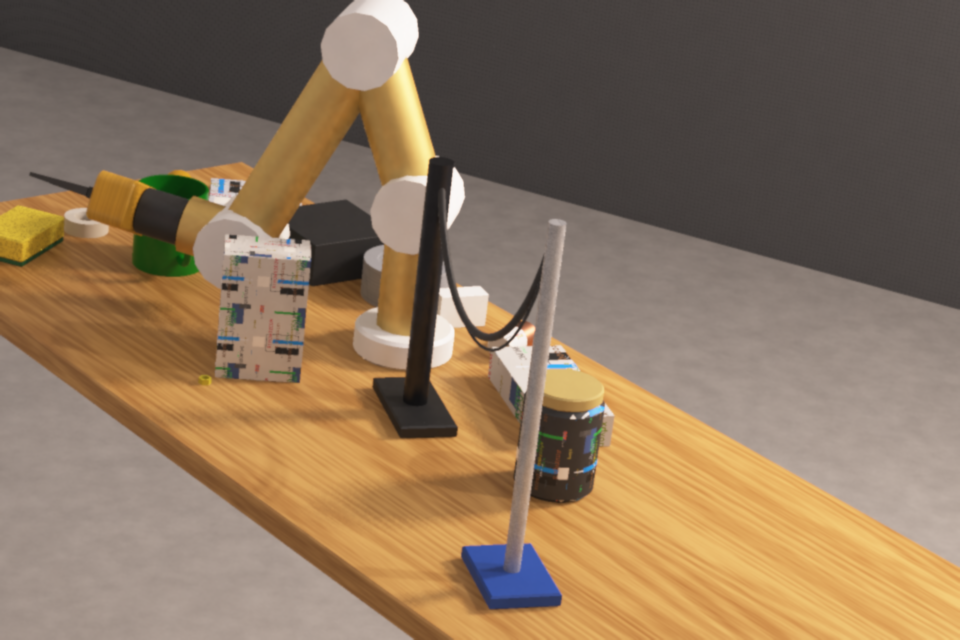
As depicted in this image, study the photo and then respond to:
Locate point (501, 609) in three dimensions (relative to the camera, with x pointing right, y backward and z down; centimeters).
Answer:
(2.1, -232.6, 28.0)

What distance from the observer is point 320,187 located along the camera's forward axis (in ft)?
18.371

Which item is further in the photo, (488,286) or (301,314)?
(488,286)

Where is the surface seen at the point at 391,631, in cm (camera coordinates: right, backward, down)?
(-14.0, -380.7, 49.2)

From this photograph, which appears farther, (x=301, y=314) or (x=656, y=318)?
(x=656, y=318)

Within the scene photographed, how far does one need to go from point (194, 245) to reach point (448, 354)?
32.3 cm

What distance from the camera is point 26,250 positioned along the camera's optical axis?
2961mm

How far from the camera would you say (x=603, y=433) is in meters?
2.673

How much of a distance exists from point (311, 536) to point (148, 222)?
56.9 cm

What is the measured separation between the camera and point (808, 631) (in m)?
2.353

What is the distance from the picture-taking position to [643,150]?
5560mm

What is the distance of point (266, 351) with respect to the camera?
2.724m

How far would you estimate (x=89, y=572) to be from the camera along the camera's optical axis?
3872 mm

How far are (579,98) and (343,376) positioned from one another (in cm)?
290.2

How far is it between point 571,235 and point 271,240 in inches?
110.44

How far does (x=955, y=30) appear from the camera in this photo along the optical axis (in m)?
5.144

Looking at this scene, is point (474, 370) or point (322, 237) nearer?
point (474, 370)
